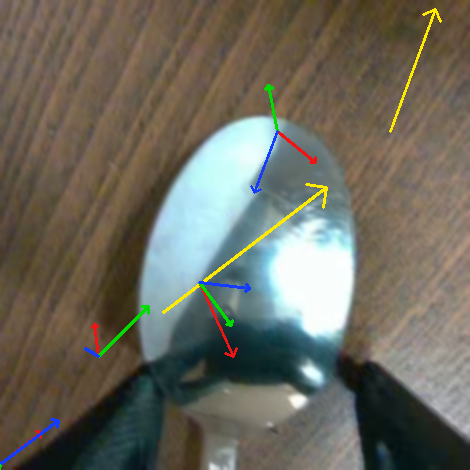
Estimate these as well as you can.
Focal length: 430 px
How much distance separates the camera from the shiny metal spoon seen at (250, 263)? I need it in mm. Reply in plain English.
I'd say 84 mm.
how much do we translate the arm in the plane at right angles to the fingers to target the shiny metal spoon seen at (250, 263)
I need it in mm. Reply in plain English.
I'd say 1 mm left and 30 mm up.
